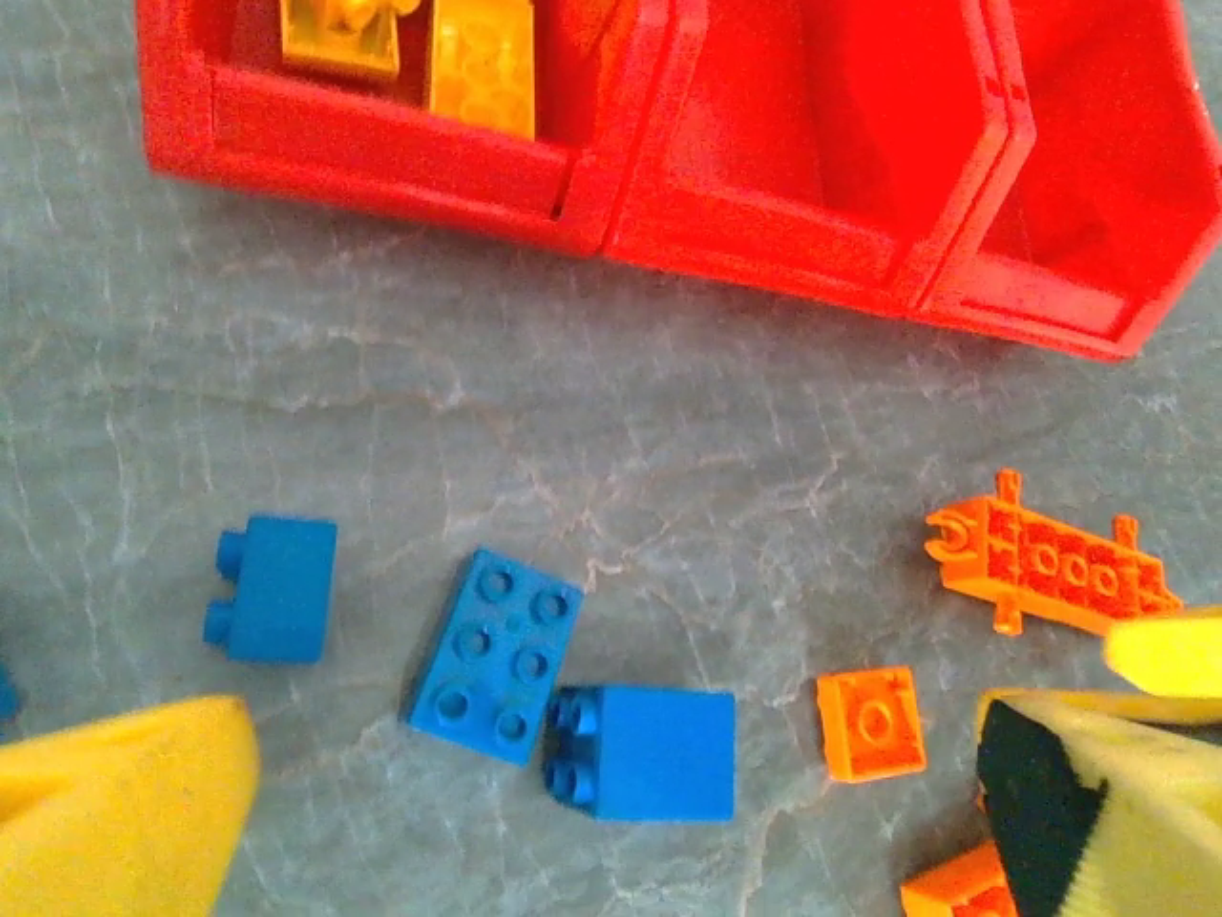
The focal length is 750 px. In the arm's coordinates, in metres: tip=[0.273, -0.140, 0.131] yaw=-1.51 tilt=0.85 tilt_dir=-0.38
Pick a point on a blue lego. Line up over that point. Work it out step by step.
Blue lego: at (485, 688)
Spot straight below the gripper: (435, 716)
Offset right in the image ≈ 0.012 m
Offset up in the image ≈ 0.006 m
Image right, in the arm's axes = (cos(yaw), sin(yaw)) = (cos(-1.51), sin(-1.51)) = (0.061, -0.998)
Image up, in the arm's axes = (-sin(yaw), cos(yaw)) = (0.998, 0.061)
Move = offset right · image right + offset up · image up = 0.012 · (0.061, -0.998) + 0.006 · (0.998, 0.061) = (0.007, -0.012) m
New position = tip + move = (0.273, -0.140) + (0.007, -0.012) = (0.280, -0.152) m
Distance to move = √(0.007² + (-0.012)²) = 0.014 m
Lined up before the move (within 0.02 m)? 0.014 < 0.02, so yes
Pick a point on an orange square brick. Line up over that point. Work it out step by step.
Orange square brick: at (867, 707)
Spot straight below the gripper: (435, 716)
Offset right in the image ≈ 0.139 m
Offset up in the image ≈ 0.000 m
Image right, in the arm's axes = (cos(yaw), sin(yaw)) = (cos(-1.51), sin(-1.51)) = (0.061, -0.998)
Image up, in the arm's axes = (-sin(yaw), cos(yaw)) = (0.998, 0.061)
Move = offset right · image right + offset up · image up = 0.139 · (0.061, -0.998) + 0.000 · (0.998, 0.061) = (0.008, -0.139) m
New position = tip + move = (0.273, -0.140) + (0.008, -0.139) = (0.281, -0.279) m
Distance to move = √(0.008² + (-0.139)²) = 0.139 m
Lined up before the move (within 0.02 m)? 0.139 ≥ 0.02, so no
